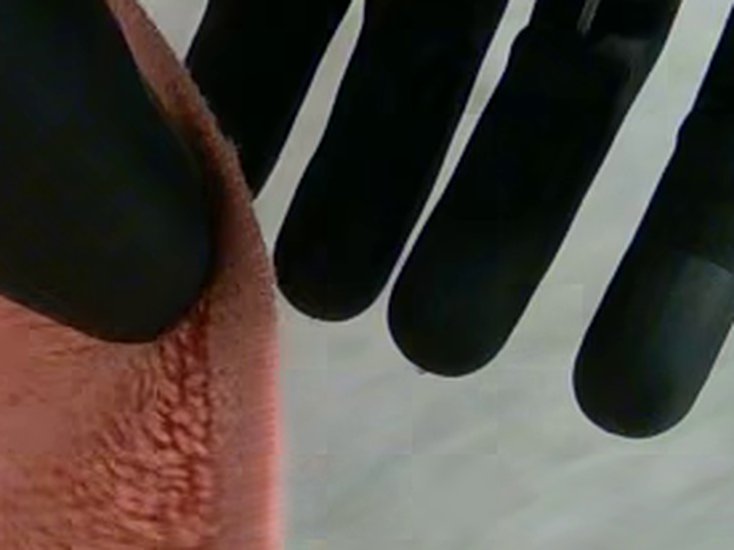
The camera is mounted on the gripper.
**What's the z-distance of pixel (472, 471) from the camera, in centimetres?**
54.9

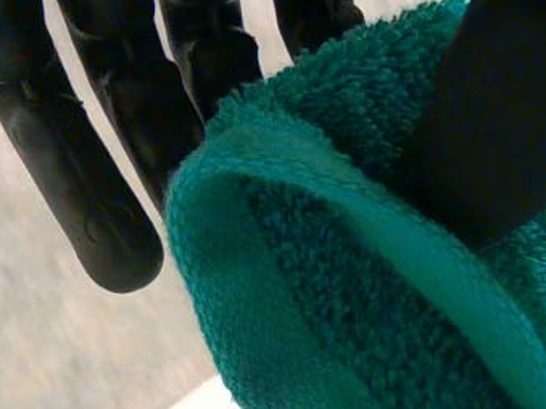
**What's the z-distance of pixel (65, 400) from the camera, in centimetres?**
62.6

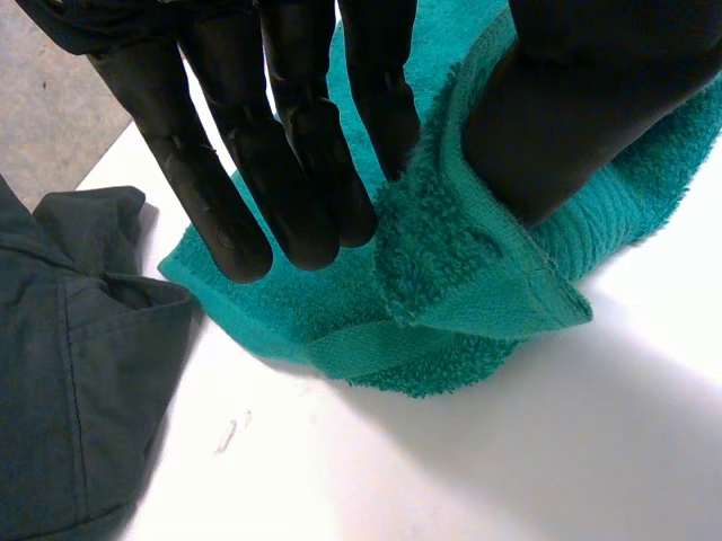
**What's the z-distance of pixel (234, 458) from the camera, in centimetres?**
19.7

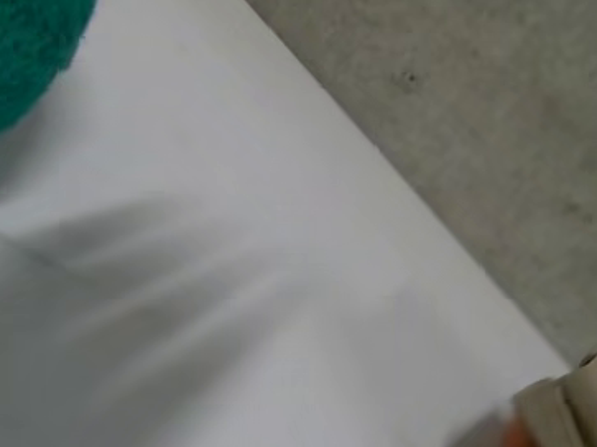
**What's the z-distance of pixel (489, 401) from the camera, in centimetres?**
45.5

